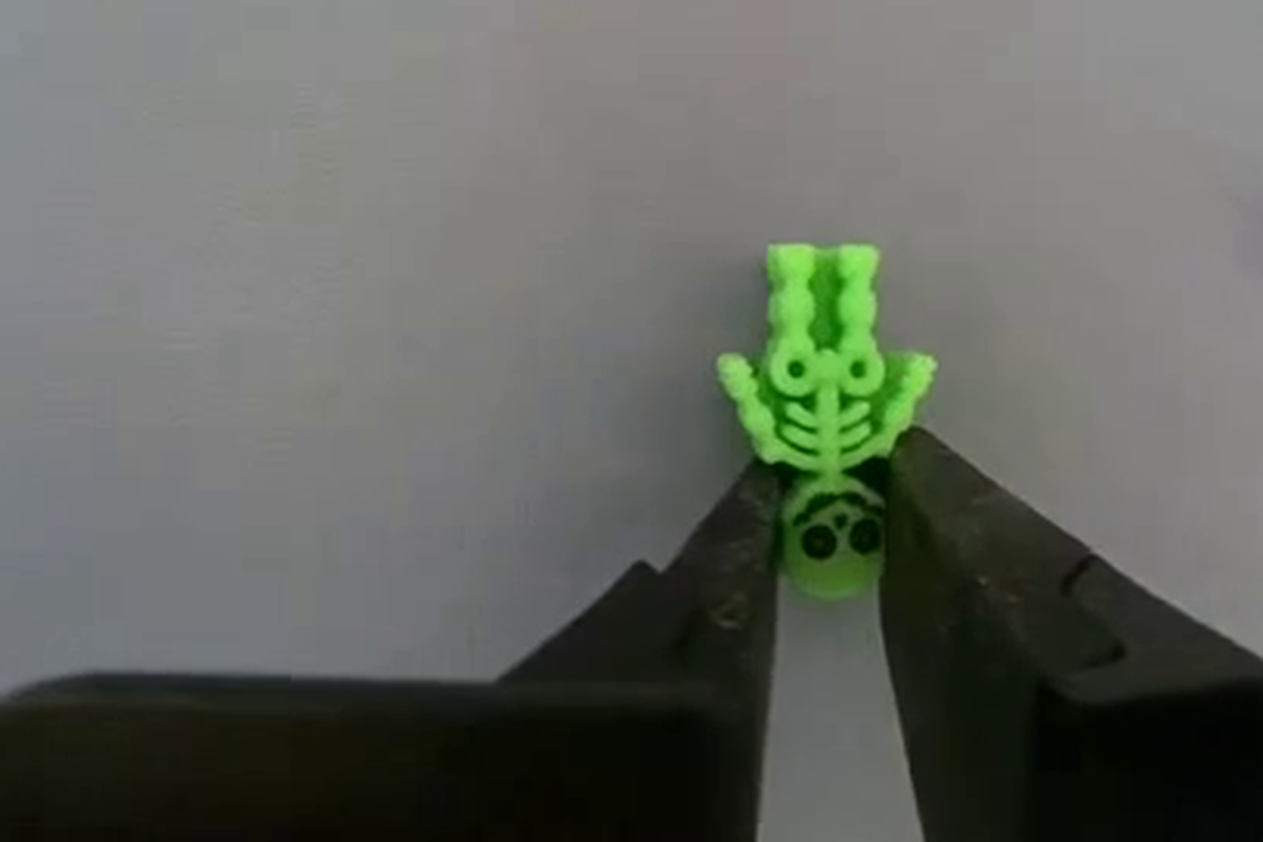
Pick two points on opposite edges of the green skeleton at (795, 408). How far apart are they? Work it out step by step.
True span: about 1.8 cm
Endpoints: (723, 389), (899, 436)
Apparent span = sqrt((899 - 723)^2 + (436 - 389)^2) = 182 px
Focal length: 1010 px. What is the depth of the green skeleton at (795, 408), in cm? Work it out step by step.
Depth = focal length * true span / apparent span = 1010 * 1.8 / 182 = 10.0 cm
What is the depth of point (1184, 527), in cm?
11.9
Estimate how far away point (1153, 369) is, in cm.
11.8
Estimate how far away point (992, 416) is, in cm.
11.4
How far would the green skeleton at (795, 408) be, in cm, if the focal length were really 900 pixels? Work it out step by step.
Depth = focal length * true span / apparent span = 900 * 1.8 / 182 = 8.9 cm
